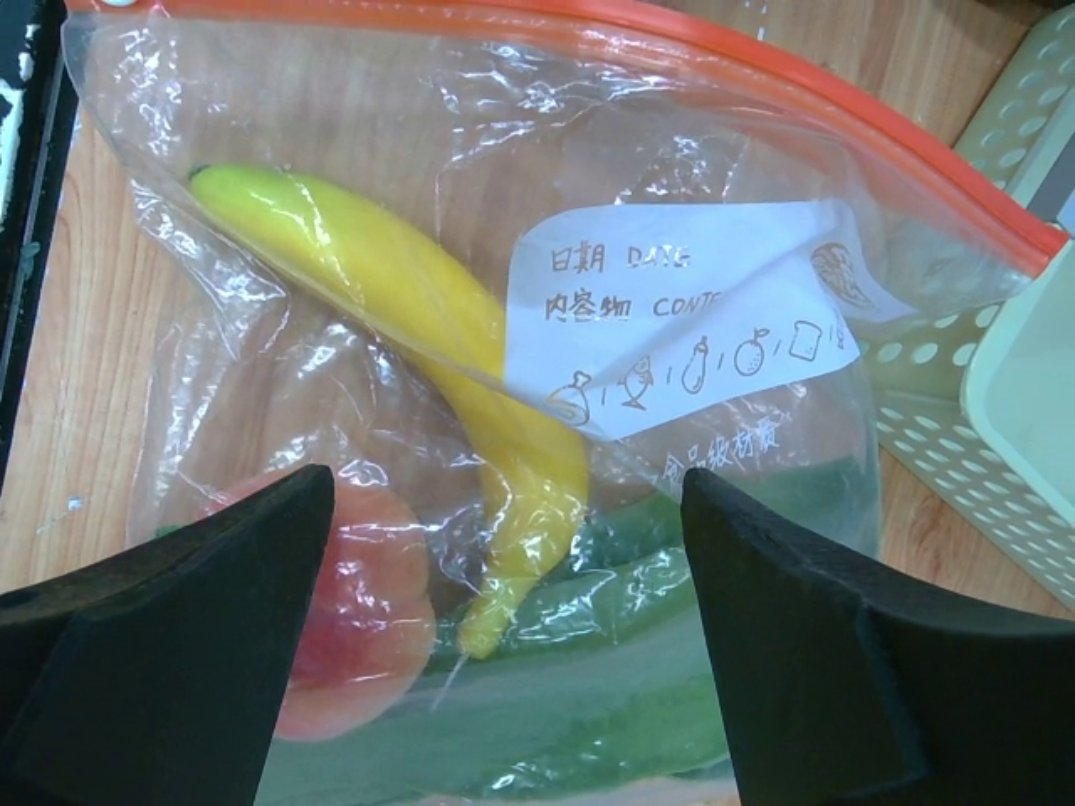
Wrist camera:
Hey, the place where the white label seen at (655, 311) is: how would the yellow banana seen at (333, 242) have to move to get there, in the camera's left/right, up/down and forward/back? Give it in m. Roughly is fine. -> 0.08 to the right; 0.02 down; 0.03 back
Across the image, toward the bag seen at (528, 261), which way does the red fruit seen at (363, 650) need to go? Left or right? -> right
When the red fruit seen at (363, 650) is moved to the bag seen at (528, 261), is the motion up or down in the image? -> up
